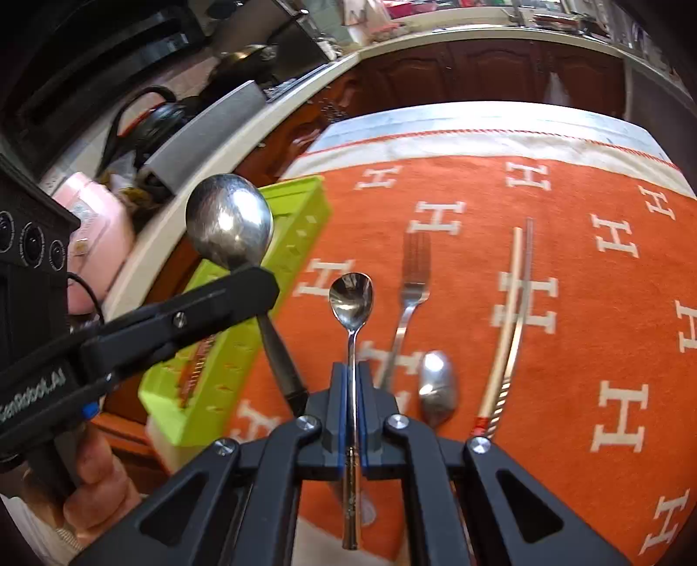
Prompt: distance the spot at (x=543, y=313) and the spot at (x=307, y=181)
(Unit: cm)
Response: 25.7 centimetres

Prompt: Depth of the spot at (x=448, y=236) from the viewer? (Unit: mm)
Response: 208 millimetres

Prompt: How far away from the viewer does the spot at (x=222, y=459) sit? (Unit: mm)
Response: 59 millimetres

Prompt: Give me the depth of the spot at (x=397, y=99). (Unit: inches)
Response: 33.5 inches

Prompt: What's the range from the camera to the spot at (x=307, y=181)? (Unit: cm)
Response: 27.0 centimetres

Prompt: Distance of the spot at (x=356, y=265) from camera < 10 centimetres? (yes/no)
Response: No

